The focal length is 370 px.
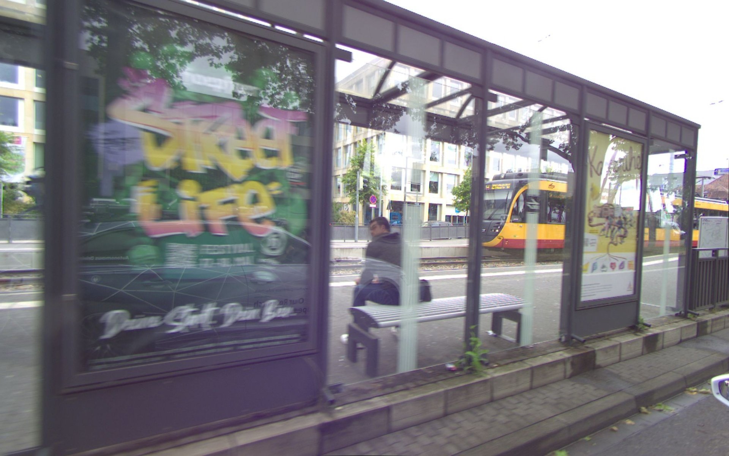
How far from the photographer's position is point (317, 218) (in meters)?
2.32

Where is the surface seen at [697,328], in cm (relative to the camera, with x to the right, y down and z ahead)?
(450, 128, 509)

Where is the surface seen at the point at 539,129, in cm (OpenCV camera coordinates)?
(161, -91, 350)

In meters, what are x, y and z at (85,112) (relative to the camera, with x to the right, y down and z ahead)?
(-1.30, -0.52, 1.72)

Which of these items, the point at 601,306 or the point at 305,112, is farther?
the point at 601,306

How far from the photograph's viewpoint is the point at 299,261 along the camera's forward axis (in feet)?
7.53

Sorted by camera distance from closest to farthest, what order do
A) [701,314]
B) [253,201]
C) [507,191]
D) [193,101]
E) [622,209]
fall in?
[193,101], [253,201], [622,209], [701,314], [507,191]

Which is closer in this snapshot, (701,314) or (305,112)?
(305,112)

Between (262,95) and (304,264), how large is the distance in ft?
3.25

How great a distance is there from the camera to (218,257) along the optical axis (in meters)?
2.06

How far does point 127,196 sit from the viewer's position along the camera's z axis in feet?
6.11

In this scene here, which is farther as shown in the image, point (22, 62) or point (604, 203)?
point (604, 203)

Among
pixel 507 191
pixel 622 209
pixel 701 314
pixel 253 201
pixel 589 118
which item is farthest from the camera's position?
pixel 507 191

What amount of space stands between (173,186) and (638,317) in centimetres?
511

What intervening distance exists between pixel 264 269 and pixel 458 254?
15.2 metres

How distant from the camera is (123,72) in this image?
1.80 metres

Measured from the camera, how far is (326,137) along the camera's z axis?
2328mm

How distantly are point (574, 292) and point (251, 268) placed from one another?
3.27m

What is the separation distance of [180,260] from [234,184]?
0.49m

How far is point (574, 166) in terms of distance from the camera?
373 centimetres

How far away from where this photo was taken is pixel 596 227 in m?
4.07

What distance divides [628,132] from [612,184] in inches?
26.9

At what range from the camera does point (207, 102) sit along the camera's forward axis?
1980 millimetres
